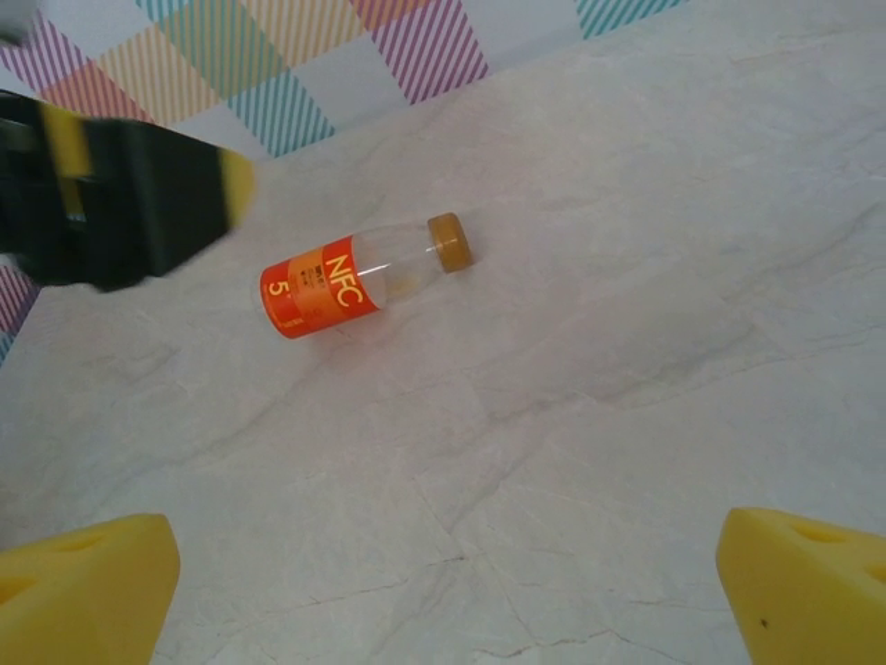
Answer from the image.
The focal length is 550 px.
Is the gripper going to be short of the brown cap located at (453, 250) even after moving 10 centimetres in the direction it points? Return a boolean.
true
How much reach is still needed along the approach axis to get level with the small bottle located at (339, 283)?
approx. 28.4 centimetres
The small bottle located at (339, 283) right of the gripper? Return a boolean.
false
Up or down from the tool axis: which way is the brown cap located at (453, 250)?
down
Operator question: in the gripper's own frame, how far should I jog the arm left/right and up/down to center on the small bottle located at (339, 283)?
left 7.0 centimetres and down 6.2 centimetres
